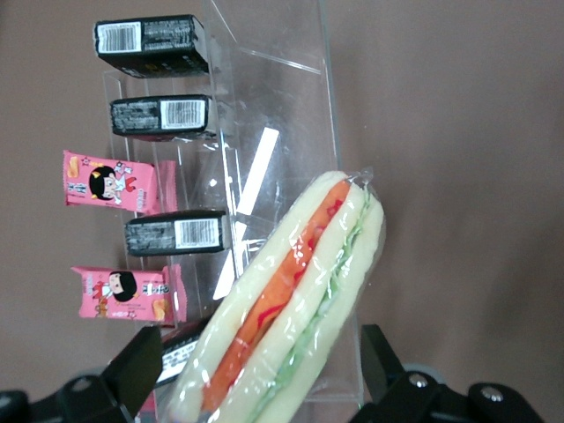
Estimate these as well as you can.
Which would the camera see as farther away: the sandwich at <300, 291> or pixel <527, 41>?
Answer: pixel <527, 41>
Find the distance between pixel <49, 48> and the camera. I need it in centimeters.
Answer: 40.6
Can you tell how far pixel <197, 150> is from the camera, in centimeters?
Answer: 37.7
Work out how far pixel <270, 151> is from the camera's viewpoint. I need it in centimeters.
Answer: 23.1
